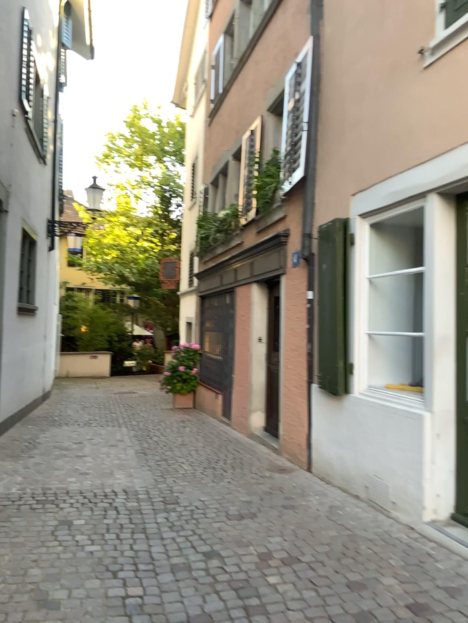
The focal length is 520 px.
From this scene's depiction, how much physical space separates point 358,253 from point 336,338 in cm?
77

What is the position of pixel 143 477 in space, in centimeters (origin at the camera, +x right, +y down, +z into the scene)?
(-81, 157, 473)

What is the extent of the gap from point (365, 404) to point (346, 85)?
9.11ft

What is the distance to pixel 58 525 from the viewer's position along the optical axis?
11.4ft

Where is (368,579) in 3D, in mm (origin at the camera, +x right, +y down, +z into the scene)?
(725, 1477, 2783)

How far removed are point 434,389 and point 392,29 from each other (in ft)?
9.00

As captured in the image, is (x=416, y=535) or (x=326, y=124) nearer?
(x=416, y=535)

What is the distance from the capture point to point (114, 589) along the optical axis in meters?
2.65

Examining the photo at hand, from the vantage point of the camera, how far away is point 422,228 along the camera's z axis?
4195 millimetres

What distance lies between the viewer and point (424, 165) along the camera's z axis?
11.6ft

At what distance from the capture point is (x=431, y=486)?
3.48 m

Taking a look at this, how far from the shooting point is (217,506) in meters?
3.95

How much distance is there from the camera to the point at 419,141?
11.9 ft

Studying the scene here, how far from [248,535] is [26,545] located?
1.38 metres

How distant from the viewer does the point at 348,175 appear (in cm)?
446

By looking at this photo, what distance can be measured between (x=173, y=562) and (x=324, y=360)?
7.59 ft

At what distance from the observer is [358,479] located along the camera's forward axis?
13.6 ft

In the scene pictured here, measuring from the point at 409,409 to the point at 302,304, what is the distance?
5.35 feet

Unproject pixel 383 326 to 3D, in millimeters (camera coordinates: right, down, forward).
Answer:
(1286, 184, 4453)
